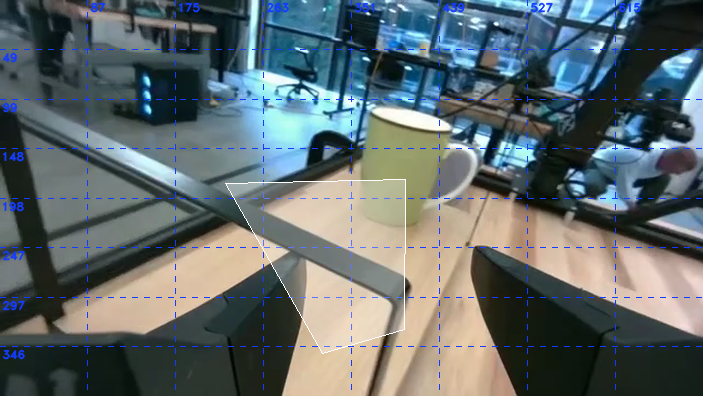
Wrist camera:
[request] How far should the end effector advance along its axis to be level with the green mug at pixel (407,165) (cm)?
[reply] 26.5
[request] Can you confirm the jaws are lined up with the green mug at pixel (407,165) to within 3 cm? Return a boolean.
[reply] False
